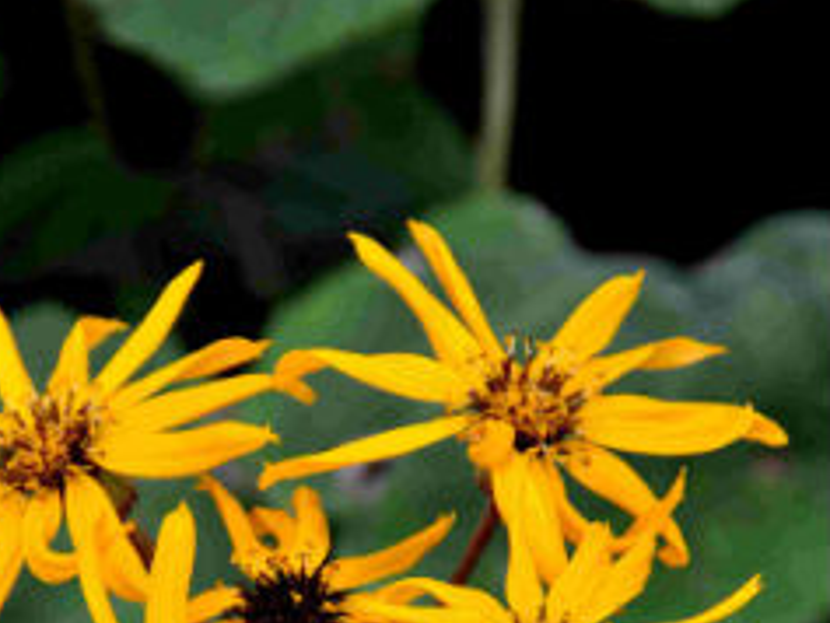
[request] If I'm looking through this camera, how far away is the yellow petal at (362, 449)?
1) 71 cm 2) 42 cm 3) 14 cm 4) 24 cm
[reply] 2)
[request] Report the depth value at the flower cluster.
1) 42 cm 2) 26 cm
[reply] 1)
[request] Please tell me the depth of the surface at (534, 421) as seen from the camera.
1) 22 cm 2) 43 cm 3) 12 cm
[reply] 2)
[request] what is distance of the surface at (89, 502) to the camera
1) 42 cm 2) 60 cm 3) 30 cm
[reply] 1)
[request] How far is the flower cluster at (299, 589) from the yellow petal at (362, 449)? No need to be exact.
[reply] 2 cm
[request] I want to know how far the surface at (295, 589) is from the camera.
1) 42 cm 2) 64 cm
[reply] 1)
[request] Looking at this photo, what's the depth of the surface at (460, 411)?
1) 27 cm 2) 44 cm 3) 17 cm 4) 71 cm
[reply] 2)
